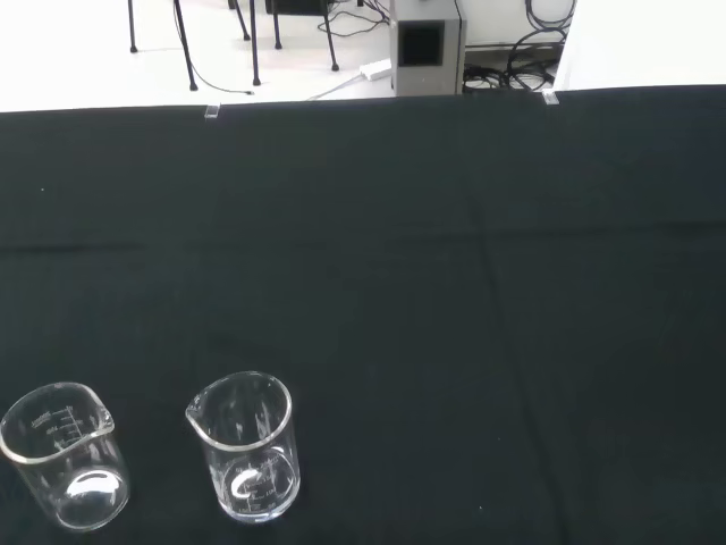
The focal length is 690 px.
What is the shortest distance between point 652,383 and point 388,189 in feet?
1.266

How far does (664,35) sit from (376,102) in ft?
3.122

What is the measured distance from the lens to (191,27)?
9.589 ft

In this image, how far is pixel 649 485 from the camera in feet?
1.774

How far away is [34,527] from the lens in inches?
20.50

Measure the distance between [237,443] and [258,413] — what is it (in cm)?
3.0

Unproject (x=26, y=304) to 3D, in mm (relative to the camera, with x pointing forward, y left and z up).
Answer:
(707, 343, -31)

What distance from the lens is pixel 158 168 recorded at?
901 mm

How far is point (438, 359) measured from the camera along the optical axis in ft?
2.106

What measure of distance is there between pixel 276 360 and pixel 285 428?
0.179 m

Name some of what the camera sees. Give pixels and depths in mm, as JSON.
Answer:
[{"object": "floor", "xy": [69, 51], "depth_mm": 2734}]

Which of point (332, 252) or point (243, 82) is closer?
point (332, 252)

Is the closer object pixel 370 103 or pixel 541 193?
pixel 541 193

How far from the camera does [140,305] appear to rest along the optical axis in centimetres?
70.3

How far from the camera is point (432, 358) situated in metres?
0.643

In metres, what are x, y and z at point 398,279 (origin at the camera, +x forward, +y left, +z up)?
(0.728, -0.034, -0.006)

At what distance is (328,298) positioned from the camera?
27.90 inches

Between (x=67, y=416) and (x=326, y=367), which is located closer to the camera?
(x=67, y=416)
